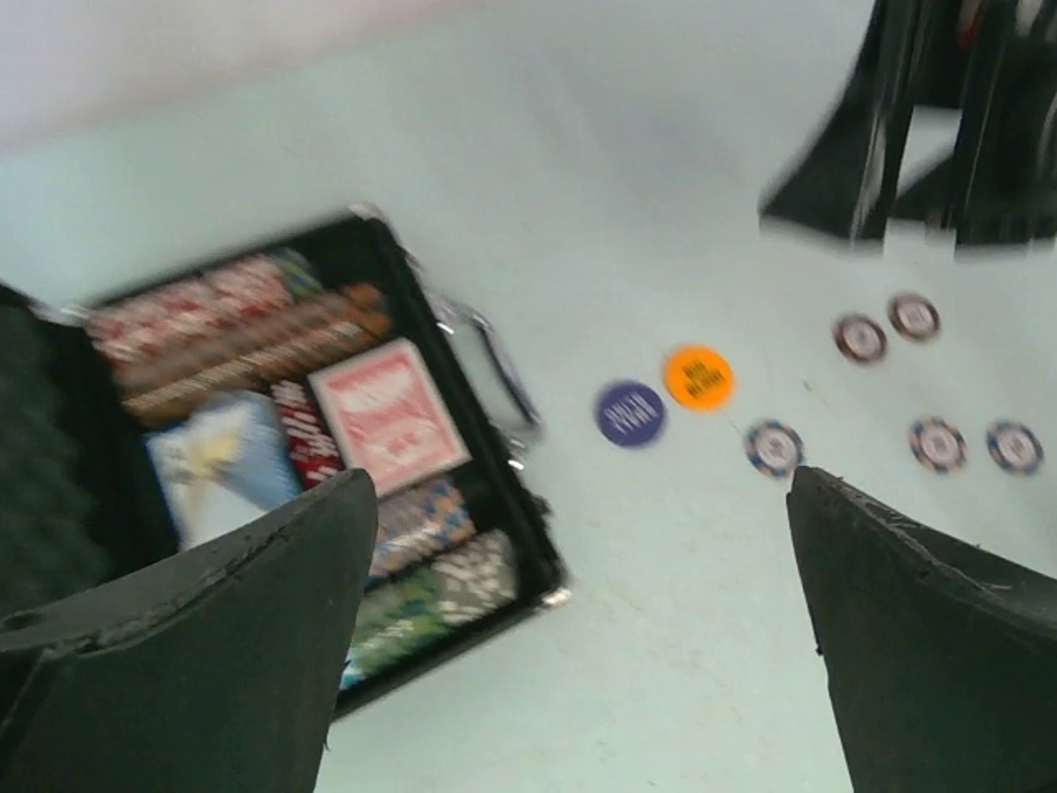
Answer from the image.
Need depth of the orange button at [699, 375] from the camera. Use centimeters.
50.3 cm
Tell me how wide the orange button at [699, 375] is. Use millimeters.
49 mm
